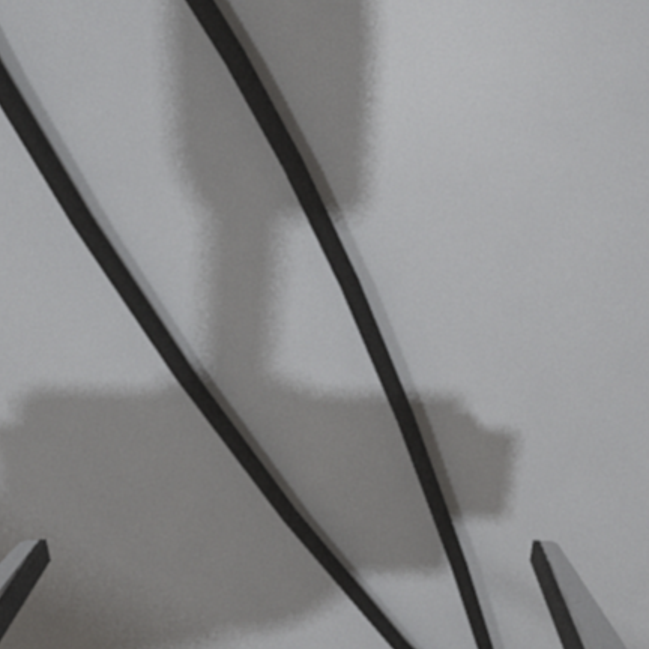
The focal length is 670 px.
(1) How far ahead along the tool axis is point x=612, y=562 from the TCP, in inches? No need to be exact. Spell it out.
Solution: three inches
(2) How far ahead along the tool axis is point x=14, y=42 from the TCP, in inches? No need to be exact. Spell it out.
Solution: three inches
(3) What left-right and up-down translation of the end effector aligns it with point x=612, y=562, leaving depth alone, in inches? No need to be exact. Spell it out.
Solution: right four inches, then down three inches
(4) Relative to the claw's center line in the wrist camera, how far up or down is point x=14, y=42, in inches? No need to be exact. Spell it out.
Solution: up three inches
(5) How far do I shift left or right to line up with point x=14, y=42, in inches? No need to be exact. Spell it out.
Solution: left three inches
